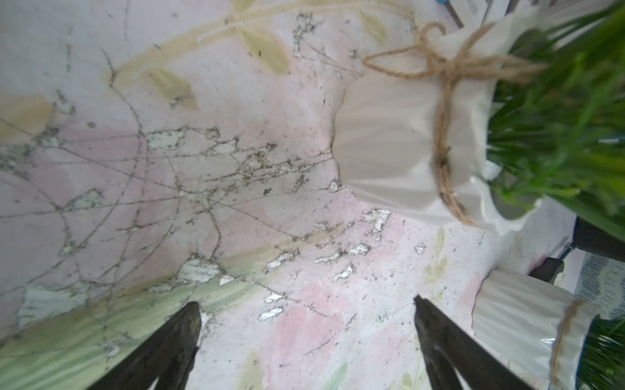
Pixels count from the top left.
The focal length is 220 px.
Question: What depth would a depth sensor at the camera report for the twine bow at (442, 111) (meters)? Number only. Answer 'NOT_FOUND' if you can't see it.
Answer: 0.081

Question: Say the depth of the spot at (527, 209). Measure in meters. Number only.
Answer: 0.097

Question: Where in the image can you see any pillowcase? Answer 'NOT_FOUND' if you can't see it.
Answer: NOT_FOUND

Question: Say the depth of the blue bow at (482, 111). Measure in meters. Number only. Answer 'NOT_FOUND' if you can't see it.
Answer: NOT_FOUND

